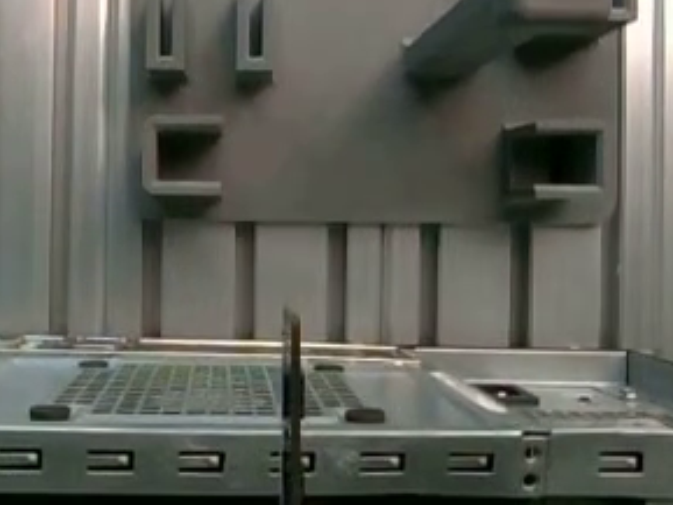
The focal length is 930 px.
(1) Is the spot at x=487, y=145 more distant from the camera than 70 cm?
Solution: Nope.
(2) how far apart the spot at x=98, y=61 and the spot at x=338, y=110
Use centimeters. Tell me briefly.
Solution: Straight line: 10.4 cm.
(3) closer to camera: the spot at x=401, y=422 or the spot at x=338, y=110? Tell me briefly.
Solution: The closer one is the spot at x=401, y=422.
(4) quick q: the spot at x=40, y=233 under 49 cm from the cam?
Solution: Yep.
